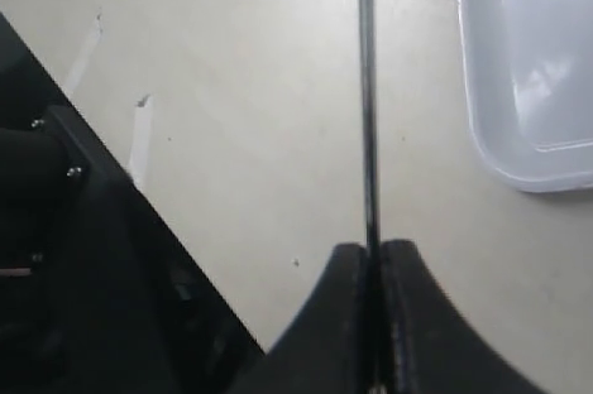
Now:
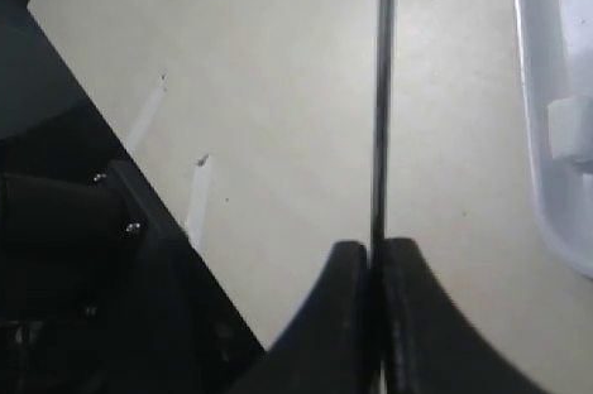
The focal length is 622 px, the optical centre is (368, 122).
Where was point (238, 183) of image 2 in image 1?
[180, 122]
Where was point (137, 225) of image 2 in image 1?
[78, 169]
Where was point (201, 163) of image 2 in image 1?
[142, 104]
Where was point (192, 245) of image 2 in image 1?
[137, 187]
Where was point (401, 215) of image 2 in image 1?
[343, 143]
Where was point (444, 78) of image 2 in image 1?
[382, 3]
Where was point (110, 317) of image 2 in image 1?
[58, 262]
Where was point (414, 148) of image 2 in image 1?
[353, 75]
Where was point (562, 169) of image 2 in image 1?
[495, 90]
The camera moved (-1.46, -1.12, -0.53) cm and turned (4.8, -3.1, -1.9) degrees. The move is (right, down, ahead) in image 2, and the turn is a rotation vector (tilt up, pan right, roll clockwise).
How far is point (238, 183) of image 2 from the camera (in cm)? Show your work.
Same point in image 1: (180, 122)
Lens distortion: small
Corrected for the turn = (180, 122) rotated by (-4.8, 3.1, 1.9) degrees = (215, 168)
Disparity in x = 215 - 238 = -23 px
Pixels from centre = 215 - 368 = -153 px
Depth = (focal length · move right - pixels from centre · move ahead) / disparity = (622 · (-1.46) - (-153) · (-0.53)) / (-23) = (-908.12 - 81.09) / (-23) = -989.21 / (-23) = 43.0 cm
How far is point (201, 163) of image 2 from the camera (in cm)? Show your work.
Same point in image 1: (142, 104)
Lens distortion: small
Corrected for the turn = (142, 104) rotated by (-4.8, 3.1, 1.9) degrees = (179, 149)
Disparity in x = 179 - 201 = -22 px
Pixels from centre = 179 - 368 = -189 px
Depth = (focal length · move right - pixels from centre · move ahead) / disparity = (622 · (-1.46) - (-189) · (-0.53)) / (-22) = (-908.12 - 100.17) / (-22) = -1008.29 / (-22) = 45.8 cm
